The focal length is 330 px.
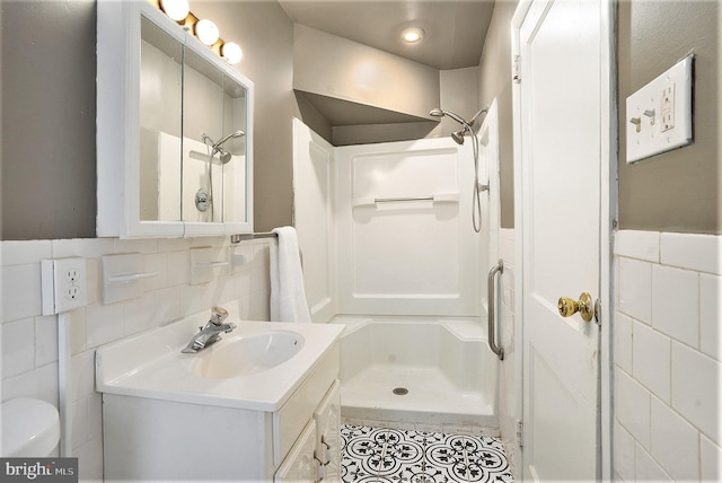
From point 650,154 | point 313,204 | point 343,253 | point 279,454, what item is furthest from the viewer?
point 343,253

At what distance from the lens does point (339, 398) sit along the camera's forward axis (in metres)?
1.31

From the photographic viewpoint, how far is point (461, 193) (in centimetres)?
265

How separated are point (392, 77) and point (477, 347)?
2.03 meters

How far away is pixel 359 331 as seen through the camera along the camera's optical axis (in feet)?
8.60

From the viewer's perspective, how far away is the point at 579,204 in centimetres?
86

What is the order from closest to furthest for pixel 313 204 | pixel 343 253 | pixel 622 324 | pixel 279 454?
pixel 622 324, pixel 279 454, pixel 313 204, pixel 343 253

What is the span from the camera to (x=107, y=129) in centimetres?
87

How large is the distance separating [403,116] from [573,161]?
1.95m

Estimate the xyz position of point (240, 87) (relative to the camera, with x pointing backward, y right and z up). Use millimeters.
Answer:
(-1375, -496, 636)

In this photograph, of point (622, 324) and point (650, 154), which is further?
point (622, 324)

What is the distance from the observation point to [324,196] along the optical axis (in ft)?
8.92

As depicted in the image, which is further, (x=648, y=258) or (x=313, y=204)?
(x=313, y=204)

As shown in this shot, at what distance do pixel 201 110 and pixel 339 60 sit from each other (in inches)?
54.8

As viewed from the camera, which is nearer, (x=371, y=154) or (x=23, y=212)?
(x=23, y=212)

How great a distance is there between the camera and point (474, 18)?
2.02 metres

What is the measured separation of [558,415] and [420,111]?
2241 mm

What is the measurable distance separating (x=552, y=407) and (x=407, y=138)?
2302mm

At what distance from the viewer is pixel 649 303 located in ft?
1.92

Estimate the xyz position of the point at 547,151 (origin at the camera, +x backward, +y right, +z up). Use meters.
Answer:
(-1.09, 0.61, 0.29)

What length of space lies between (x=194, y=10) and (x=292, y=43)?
3.23 ft

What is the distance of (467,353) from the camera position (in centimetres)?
230

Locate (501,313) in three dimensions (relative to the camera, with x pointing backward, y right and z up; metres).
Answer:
(-1.81, 0.76, -0.39)
